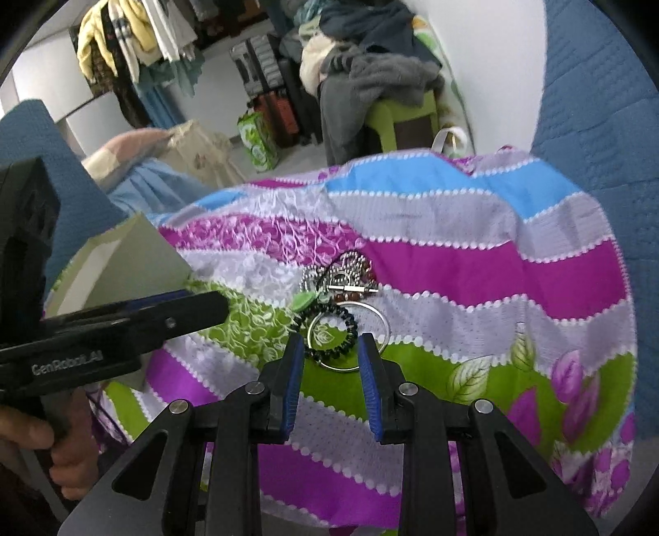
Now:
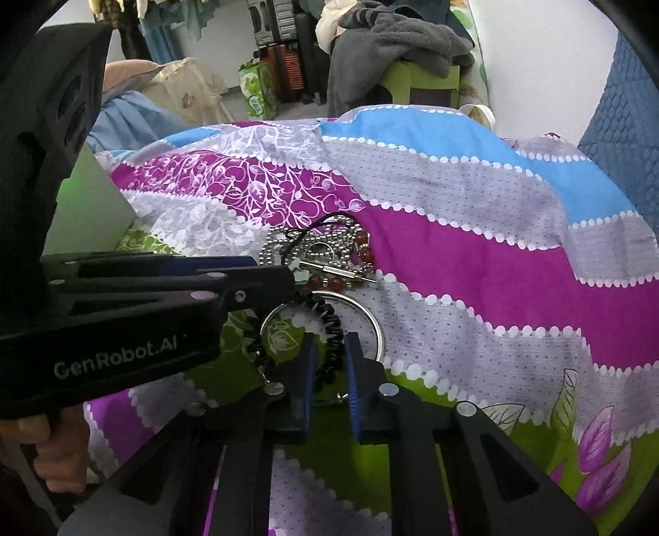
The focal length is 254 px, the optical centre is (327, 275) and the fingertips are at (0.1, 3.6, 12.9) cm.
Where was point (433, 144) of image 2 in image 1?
[409, 185]
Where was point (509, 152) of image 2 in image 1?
[465, 178]
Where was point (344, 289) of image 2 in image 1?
[359, 299]
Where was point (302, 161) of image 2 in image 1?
[318, 216]
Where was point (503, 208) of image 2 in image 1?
[464, 222]
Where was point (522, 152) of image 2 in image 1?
[479, 173]
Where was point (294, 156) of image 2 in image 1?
[311, 213]
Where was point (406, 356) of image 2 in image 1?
[403, 332]
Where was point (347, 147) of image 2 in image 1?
[347, 200]
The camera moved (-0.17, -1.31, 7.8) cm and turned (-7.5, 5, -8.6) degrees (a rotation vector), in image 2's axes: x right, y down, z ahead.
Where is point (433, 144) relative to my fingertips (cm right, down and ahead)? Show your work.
In image 1: (409, 185)
Lens distortion: too large to triangulate
Estimated depth ≈ 17.3 cm
Right of the camera ≈ 8.6 cm
Down from the camera ≈ -10.6 cm
Offset = (right, down, depth) − fingertips = (8.6, -10.6, 17.3) − (0.1, 3.6, 12.9) = (8.5, -14.2, 4.4) cm
Would the fingertips close on that exact spot? no
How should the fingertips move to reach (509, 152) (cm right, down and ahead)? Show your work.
In image 1: (465, 178)
Lens distortion: too large to triangulate
Estimated depth ≈ 14.2 cm
Right of the camera ≈ 14.2 cm
Down from the camera ≈ -9.6 cm
Offset = (right, down, depth) − fingertips = (14.2, -9.6, 14.2) − (0.1, 3.6, 12.9) = (14.1, -13.2, 1.3) cm
Would the fingertips close on that exact spot? no
